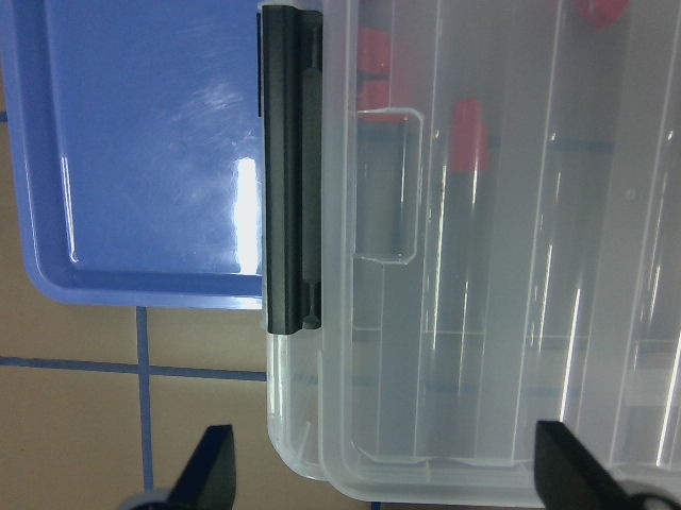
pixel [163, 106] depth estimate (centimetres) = 42.5
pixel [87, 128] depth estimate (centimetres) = 43.0
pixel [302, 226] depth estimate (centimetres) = 27.3
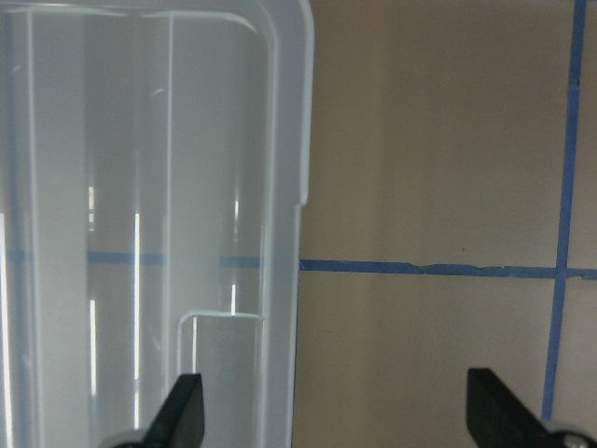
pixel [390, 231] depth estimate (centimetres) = 38.1
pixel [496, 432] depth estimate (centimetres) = 12.4
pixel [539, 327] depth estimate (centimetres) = 39.1
